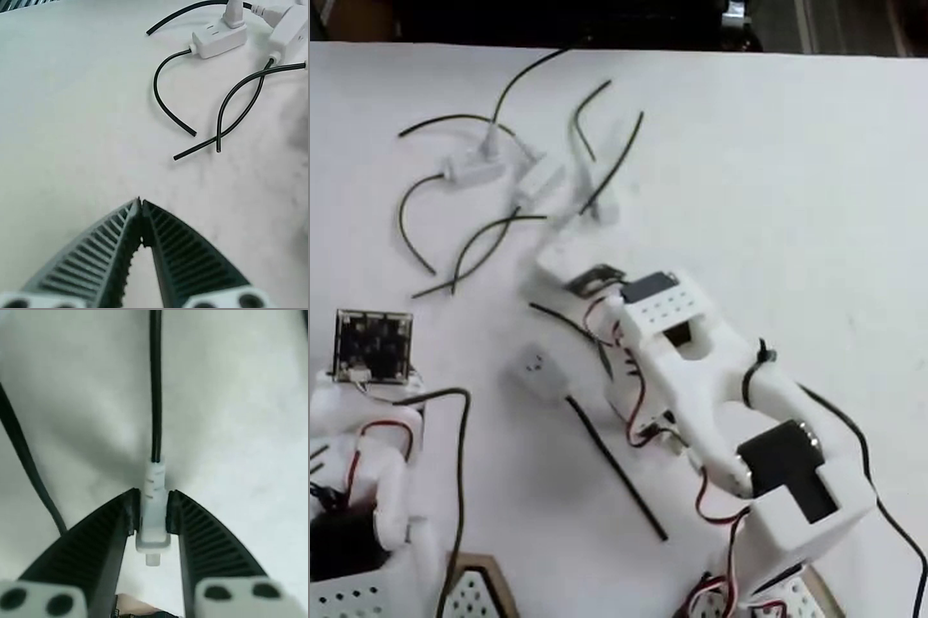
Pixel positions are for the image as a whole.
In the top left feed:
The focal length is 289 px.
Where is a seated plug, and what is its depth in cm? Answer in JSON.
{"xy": [233, 14], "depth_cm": 27.0}
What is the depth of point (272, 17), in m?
0.274
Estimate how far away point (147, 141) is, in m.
0.257
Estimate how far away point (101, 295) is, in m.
0.079
